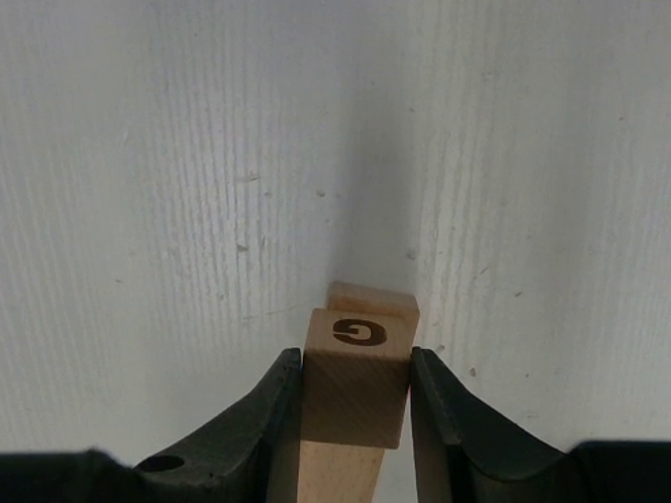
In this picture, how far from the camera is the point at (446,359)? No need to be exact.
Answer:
19 cm
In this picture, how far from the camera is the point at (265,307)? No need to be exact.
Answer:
19 cm
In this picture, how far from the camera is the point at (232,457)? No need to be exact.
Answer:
7 cm
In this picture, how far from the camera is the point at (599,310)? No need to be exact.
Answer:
18 cm
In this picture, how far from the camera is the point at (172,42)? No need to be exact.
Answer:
16 cm
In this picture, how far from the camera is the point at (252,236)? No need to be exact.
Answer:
18 cm
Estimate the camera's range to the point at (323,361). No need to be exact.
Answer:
14 cm
